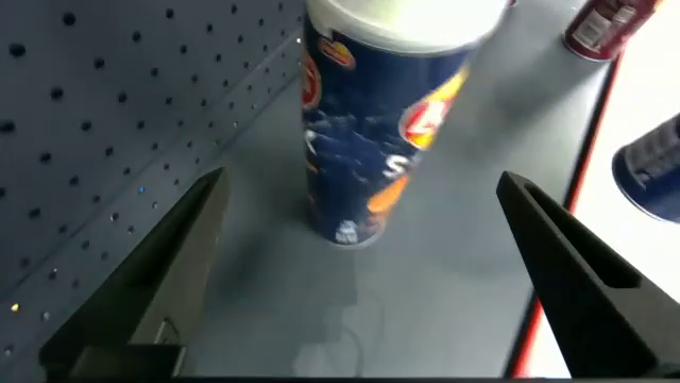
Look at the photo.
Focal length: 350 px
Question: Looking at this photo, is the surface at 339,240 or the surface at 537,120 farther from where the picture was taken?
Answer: surface at 537,120

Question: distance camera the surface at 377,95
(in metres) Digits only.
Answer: 0.123

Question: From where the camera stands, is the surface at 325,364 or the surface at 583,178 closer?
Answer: surface at 325,364

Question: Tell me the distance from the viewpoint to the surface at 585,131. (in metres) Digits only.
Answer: 0.347

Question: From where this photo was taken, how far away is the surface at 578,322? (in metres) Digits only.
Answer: 0.086

